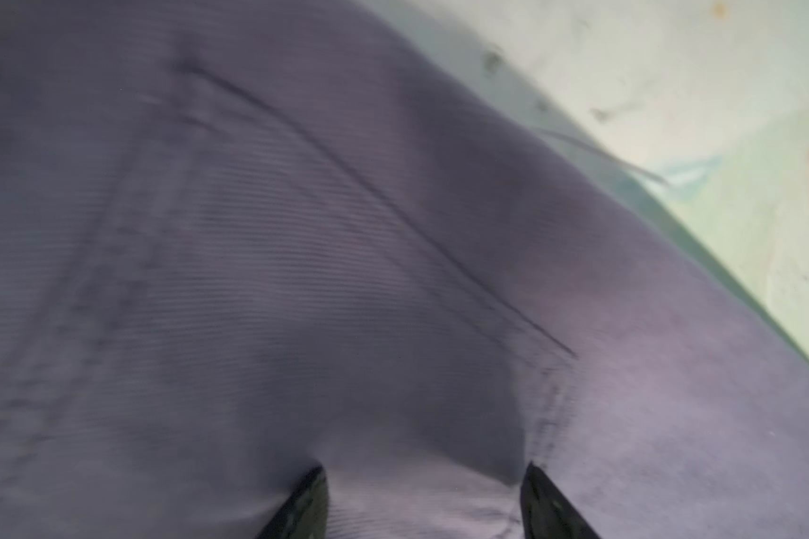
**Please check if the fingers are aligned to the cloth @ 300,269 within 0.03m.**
no

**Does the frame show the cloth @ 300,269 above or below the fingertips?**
above

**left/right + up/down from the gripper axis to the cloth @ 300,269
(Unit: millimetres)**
left by 31 and up by 56

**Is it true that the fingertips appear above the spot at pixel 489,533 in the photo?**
yes

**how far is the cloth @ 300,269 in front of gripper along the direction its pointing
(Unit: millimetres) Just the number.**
17

